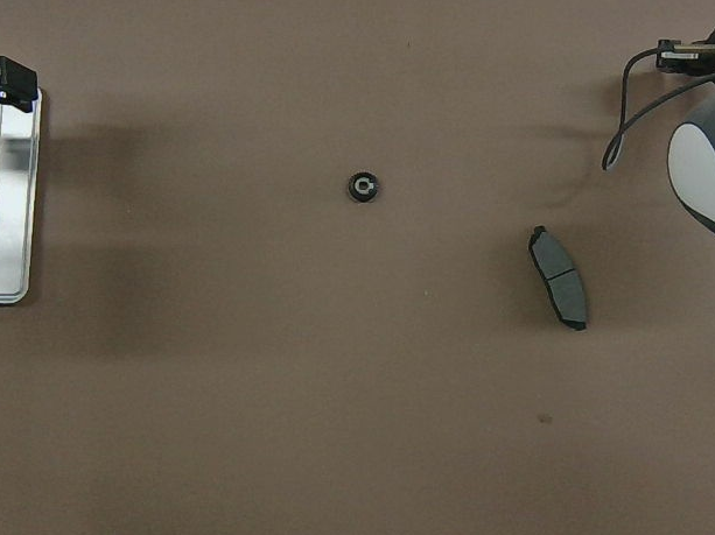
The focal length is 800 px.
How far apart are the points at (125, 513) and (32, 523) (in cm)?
9.3
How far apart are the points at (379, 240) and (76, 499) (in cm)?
41.3
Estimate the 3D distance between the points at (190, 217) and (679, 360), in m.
0.553
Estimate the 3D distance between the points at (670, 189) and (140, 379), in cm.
61.1
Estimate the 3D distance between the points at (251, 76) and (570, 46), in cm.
36.2
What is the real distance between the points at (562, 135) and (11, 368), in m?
0.645
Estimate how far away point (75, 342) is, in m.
0.850
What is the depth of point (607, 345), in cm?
85.7
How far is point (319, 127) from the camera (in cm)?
89.0
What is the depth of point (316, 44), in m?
0.903
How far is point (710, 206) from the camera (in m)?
0.587
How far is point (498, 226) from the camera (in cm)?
87.9
